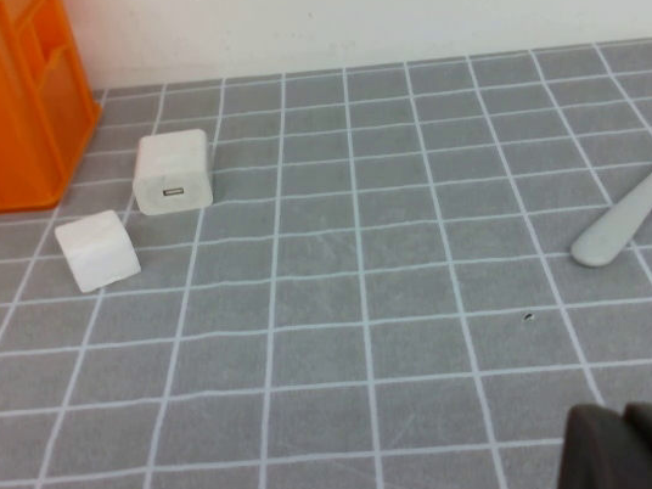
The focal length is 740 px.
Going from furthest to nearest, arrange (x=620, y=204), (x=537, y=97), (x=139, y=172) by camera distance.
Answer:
1. (x=537, y=97)
2. (x=139, y=172)
3. (x=620, y=204)

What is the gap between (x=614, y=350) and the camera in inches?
14.20

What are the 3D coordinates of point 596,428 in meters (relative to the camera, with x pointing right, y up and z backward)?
(0.038, -0.026, -0.104)

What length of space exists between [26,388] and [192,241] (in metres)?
0.13

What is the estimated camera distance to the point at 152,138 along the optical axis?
509mm

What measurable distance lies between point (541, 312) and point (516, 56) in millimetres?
316

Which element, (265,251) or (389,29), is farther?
(389,29)

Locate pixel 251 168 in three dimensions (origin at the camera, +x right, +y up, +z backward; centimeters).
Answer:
(-5.3, 5.4, -52.4)

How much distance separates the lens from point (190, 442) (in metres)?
0.33

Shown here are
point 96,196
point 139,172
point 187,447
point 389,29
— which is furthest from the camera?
point 389,29

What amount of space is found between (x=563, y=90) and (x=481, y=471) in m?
0.36

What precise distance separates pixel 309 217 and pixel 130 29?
0.864ft

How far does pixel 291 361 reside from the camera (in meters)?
0.37

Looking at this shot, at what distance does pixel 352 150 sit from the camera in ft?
1.75

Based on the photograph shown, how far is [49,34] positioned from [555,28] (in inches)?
15.93

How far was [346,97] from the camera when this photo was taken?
598mm

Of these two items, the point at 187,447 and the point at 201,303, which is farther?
the point at 201,303

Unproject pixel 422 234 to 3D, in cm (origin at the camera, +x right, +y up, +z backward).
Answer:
(5.9, 0.6, -44.7)

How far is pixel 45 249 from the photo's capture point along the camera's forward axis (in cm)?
46.5

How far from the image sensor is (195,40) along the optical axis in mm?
625

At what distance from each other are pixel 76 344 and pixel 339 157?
22.7 centimetres

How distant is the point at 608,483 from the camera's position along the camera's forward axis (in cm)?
9.0

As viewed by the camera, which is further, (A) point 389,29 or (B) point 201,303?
(A) point 389,29
